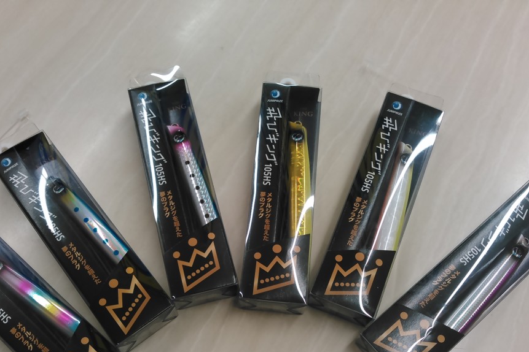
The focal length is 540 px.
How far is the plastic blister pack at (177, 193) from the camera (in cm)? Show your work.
Endpoints: (155, 81), (206, 302)
True size ≈ 16.3 cm
Size in pixels = √((206 - 155)² + (302 - 81)²) = 227 px
Distance from the camera = focal length × true size / size in pixels = 540 × 16.3 / 227 = 38.8 cm
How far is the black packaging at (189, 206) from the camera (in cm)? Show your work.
Endpoints: (160, 82), (207, 302)
True size ≈ 16.2 cm
Size in pixels = √((207 - 160)² + (302 - 82)²) = 225 px
Distance from the camera = focal length × true size / size in pixels = 540 × 16.2 / 225 = 38.9 cm
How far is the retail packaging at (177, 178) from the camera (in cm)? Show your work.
Endpoints: (155, 82), (207, 302)
True size ≈ 16.2 cm
Size in pixels = √((207 - 155)² + (302 - 82)²) = 226 px
Distance from the camera = focal length × true size / size in pixels = 540 × 16.2 / 226 = 38.7 cm
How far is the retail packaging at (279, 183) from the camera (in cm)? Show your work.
Endpoints: (294, 79), (271, 310)
True size ≈ 16.7 cm
Size in pixels = √((294 - 271)² + (310 - 79)²) = 232 px
Distance from the camera = focal length × true size / size in pixels = 540 × 16.7 / 232 = 38.9 cm
